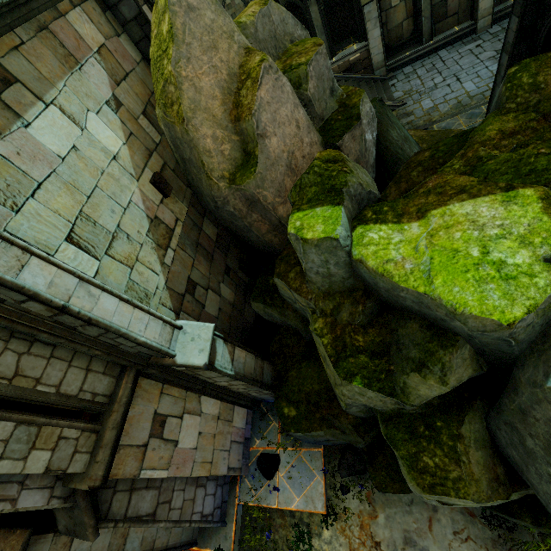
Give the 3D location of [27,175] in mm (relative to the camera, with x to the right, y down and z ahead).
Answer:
(-3620, -1462, 4016)

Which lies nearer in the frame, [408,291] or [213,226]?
[408,291]

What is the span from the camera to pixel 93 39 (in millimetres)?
5664

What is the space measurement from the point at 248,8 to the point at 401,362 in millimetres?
8539

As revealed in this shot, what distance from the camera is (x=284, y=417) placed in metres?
6.11

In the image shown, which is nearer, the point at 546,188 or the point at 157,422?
the point at 546,188

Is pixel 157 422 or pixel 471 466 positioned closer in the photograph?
pixel 471 466

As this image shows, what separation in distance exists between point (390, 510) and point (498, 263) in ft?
17.9

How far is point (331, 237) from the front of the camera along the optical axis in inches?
164

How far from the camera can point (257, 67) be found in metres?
5.23

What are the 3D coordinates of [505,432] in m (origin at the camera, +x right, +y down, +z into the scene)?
(3.23, 2.20, 3.87)

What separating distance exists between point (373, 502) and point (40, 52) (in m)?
10.4

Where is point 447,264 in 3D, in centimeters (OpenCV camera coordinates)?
(212, -13, 339)

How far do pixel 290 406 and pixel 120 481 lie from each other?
11.0 feet

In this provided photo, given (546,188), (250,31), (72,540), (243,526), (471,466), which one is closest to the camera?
(546,188)

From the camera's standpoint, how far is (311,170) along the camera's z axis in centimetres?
462

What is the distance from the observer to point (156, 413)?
5.05 m

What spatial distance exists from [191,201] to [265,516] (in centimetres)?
802

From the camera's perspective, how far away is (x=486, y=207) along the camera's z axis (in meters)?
3.58

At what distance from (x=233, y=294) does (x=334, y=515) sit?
572 cm

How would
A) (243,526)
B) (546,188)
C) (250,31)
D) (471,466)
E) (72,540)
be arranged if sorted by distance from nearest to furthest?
(546,188) → (471,466) → (72,540) → (250,31) → (243,526)

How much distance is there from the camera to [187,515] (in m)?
5.74

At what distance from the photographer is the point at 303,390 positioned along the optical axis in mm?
6145
